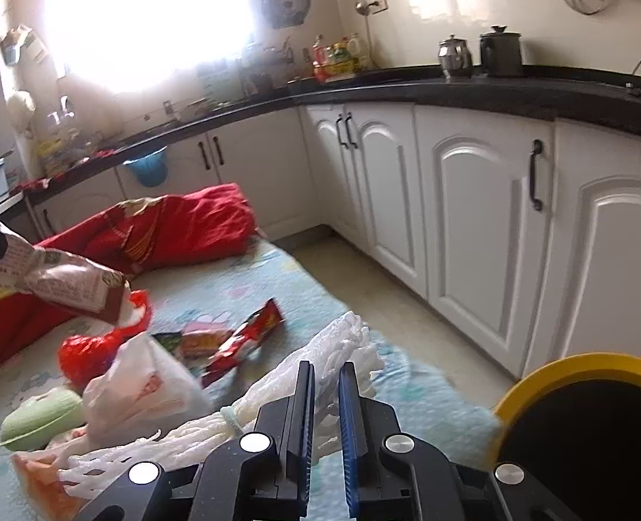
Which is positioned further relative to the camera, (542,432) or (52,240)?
(52,240)

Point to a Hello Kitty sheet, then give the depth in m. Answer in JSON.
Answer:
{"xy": [305, 287], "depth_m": 0.395}

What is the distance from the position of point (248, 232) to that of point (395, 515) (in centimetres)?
48.9

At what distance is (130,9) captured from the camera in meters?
1.44

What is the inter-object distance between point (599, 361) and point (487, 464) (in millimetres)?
186

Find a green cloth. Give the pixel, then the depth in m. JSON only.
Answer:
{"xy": [37, 416], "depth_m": 0.187}

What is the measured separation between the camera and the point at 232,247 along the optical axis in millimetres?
495

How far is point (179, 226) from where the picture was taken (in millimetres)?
524

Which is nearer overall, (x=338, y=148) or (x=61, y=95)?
(x=338, y=148)

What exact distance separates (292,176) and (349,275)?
1.744 feet

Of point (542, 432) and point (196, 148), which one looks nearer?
point (542, 432)

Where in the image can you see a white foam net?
(274, 380)

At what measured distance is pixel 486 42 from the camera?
875mm

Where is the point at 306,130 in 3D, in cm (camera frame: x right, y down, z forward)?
(-6.4, -57.7, 151.1)

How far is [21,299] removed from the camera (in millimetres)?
404

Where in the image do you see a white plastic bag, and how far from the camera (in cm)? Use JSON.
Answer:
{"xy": [136, 392], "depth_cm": 19.8}

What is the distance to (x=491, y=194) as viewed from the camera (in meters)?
0.66

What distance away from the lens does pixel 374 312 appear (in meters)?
1.24

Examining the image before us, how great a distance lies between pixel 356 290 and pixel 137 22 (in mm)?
1884

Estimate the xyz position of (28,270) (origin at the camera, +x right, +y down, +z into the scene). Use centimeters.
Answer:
(-17.3, 0.2, 16.0)

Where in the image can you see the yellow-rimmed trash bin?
[614, 462]

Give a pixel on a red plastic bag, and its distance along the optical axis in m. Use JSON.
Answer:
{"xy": [101, 345], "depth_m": 0.297}

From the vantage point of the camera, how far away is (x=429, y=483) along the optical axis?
61 millimetres
